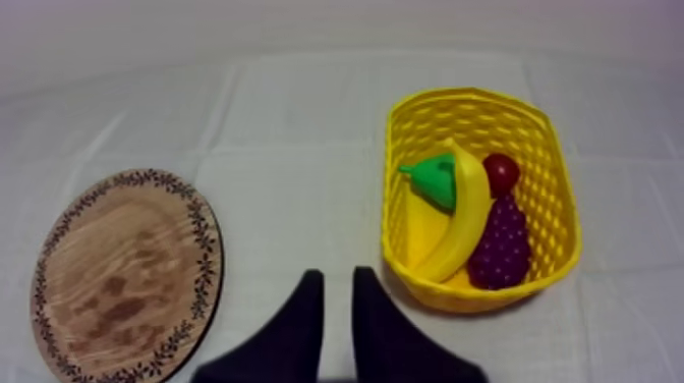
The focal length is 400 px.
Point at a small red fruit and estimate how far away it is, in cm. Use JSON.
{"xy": [502, 171], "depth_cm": 40.9}
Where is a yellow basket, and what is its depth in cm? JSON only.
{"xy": [550, 153], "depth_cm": 36.9}
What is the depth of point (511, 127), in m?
0.410
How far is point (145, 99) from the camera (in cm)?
57.7
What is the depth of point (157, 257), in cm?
42.4
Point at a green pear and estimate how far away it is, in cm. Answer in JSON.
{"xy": [437, 181], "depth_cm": 39.9}
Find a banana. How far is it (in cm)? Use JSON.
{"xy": [464, 219], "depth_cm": 35.9}
